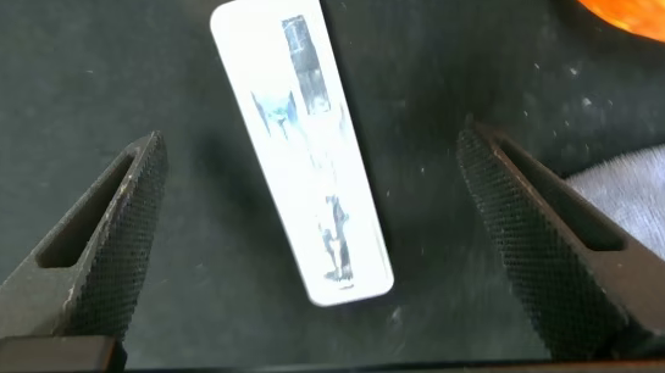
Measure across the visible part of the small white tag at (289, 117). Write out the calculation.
True size ~ 3.6 cm
Edge pixels: (248, 129), (346, 103)
Apparent size = sqrt((346 - 248)**2 + (129 - 103)**2) = 101 px
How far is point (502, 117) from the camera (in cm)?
14.3
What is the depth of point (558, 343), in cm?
7.6
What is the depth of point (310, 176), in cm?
14.7
